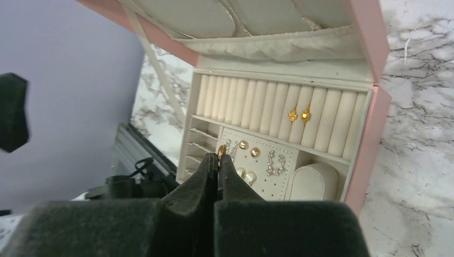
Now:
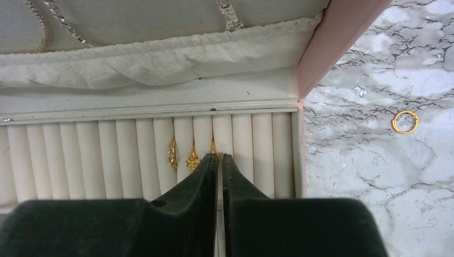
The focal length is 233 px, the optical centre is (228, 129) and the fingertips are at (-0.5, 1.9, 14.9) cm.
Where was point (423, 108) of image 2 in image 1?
out of view
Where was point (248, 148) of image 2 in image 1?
[331, 113]
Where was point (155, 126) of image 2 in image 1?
[278, 87]
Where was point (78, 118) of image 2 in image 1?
[240, 75]
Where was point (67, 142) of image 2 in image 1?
[232, 89]
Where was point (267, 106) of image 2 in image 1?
[348, 85]
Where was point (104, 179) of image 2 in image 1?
[243, 114]
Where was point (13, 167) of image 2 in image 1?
[206, 98]
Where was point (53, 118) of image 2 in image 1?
[229, 74]
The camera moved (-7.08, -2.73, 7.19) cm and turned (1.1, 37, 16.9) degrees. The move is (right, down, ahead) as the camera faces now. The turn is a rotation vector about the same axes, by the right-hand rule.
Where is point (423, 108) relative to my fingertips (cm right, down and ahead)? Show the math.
In image 1: out of view, so can't triangulate
Depth: about 20.7 cm
Right of the camera: about 17.6 cm
Down from the camera: about -2.0 cm
From the fingertips = (right, down, depth) - fingertips = (17.6, -2.0, 20.7) - (-0.5, 1.9, 14.9) = (18.1, -3.9, 5.8) cm
If I closed now, would that point be between the fingertips? no
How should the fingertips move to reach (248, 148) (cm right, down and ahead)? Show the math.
In image 1: (331, 113)
Lens distortion: small
Corrected for the turn = (331, 113) rotated by (-1.1, -37, -16.9) degrees = (168, 113)
Shift in x = 168 - 248 = -80 px
Pixels from centre = 168 - 228 = -60 px
Depth = (focal length * move right - pixels from centre * move ahead) / shift = (233 * (-7.08) - (-60) * 7.19) / (-80) = (-1649.64 - (-431.4)) / (-80) = -1218.24 / (-80) = 15.2 cm
Right of the camera = (x - centre x) * depth / focal length = (248 - 228) * 15.2 / 233 = 1.3 cm
Down from the camera = (y - centre y) * depth / focal length = (148 - 129) * 15.2 / 233 = 1.2 cm
From the fingertips = (right, down, depth) - fingertips = (1.3, 1.2, 15.2) - (-0.5, 1.9, 14.9) = (1.8, -0.7, 0.3) cm
If I closed now, would that point be between the fingertips? maybe
